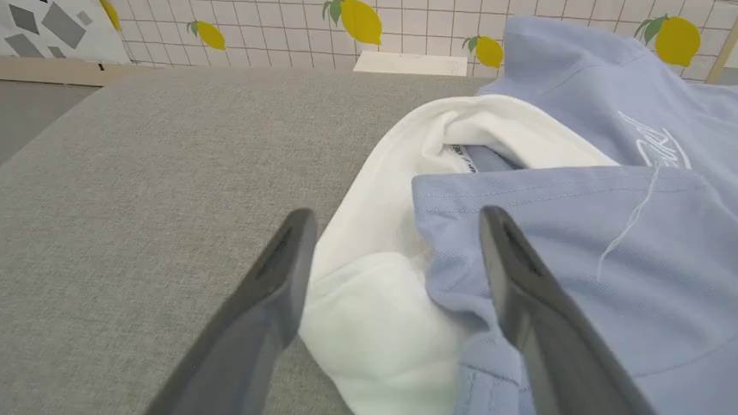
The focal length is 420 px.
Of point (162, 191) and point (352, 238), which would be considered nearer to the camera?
point (352, 238)

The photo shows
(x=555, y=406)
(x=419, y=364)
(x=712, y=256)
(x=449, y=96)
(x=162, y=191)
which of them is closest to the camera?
(x=555, y=406)

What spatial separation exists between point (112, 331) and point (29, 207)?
0.132 meters

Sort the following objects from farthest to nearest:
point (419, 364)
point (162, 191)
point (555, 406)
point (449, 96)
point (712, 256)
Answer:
1. point (449, 96)
2. point (162, 191)
3. point (712, 256)
4. point (419, 364)
5. point (555, 406)

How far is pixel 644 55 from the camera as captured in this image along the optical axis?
28.6 cm

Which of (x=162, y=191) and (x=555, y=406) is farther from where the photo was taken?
(x=162, y=191)

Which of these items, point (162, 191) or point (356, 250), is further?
point (162, 191)

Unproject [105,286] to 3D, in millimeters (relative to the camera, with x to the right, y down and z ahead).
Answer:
(-130, 39, 209)

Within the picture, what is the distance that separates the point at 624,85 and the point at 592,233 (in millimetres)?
146

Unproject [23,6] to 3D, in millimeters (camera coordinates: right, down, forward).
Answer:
(-804, -467, 949)

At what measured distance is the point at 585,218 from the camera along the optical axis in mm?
186

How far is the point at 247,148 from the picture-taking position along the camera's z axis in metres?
0.284

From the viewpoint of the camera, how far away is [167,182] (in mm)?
264

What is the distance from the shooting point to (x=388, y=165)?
9.22 inches

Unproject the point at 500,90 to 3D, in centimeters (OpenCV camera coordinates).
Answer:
(9.9, -8.8, 31.0)

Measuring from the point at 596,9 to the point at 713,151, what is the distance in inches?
23.38

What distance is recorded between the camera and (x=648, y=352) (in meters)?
0.162

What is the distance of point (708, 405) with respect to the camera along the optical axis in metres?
0.152

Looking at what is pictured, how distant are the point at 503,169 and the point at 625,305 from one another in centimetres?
9.6

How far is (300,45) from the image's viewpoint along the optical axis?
0.888 m

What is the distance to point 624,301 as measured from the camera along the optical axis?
0.560 feet

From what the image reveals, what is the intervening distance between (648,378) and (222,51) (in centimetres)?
98.7

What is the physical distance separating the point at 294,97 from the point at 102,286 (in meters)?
0.193
